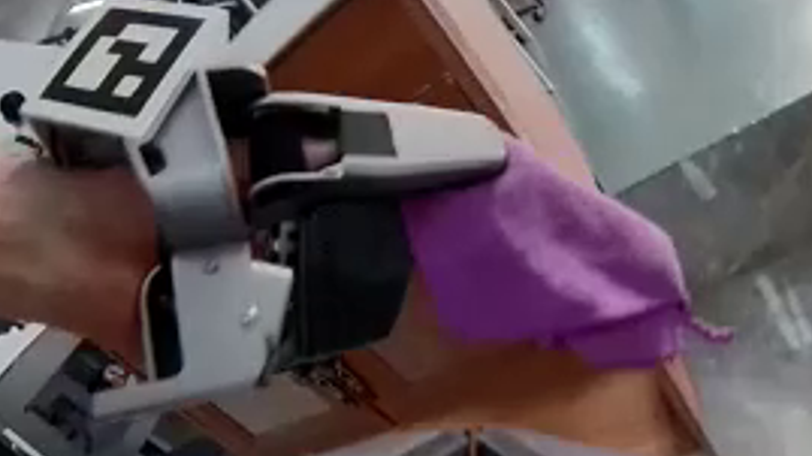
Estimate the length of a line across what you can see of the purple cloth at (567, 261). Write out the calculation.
Real size: about 11.0 cm
Edge pixels: (441, 323), (648, 223)
Size in the image = sqrt((648 - 441)^2 + (323 - 223)^2) = 230 px
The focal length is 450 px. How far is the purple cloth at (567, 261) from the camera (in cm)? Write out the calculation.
Distance = focal length * real size / size in the image = 450 * 11.0 / 230 = 21.5 cm
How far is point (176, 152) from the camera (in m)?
0.132
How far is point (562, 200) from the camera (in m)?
0.208
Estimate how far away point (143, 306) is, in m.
0.137
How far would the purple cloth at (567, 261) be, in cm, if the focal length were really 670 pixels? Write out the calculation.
Distance = focal length * real size / size in the image = 670 * 11.0 / 230 = 32.0 cm
